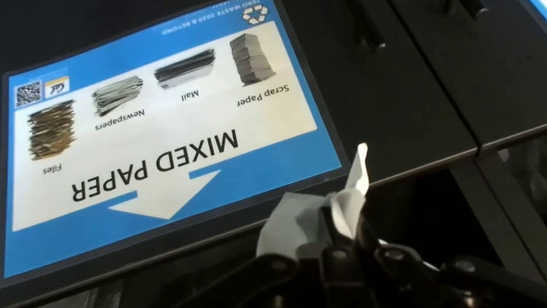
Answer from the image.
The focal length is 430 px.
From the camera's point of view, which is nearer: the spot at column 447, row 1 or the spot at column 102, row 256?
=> the spot at column 102, row 256
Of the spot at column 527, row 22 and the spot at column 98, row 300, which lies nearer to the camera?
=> the spot at column 527, row 22
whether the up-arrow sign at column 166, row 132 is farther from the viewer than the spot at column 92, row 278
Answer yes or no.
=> yes
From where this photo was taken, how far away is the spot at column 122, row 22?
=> around 0.451 metres
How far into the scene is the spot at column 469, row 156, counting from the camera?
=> around 0.325 metres
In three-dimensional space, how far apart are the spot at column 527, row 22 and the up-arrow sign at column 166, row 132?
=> around 0.315 metres
